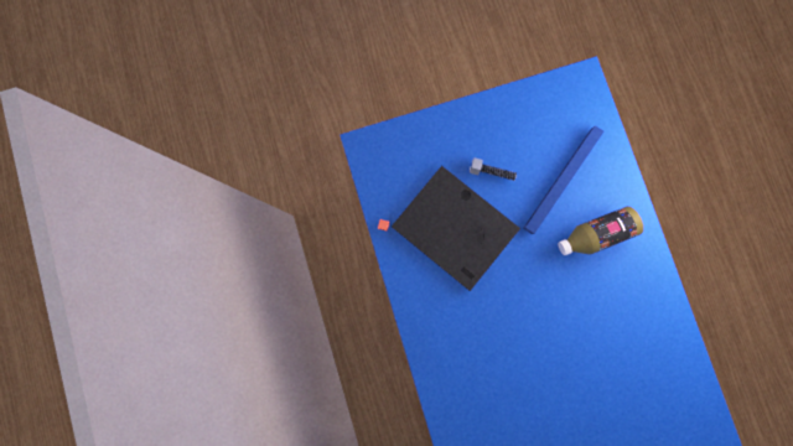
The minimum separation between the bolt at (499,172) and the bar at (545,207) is 7.5 cm.
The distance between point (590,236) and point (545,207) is 10.7 cm.
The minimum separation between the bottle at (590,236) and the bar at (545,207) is 5.0 cm.
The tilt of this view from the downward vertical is 6 degrees.
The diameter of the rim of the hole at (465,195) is 2.3 cm.
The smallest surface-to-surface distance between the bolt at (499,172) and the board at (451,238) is 2.6 cm.
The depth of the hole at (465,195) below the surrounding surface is 0.7 cm.
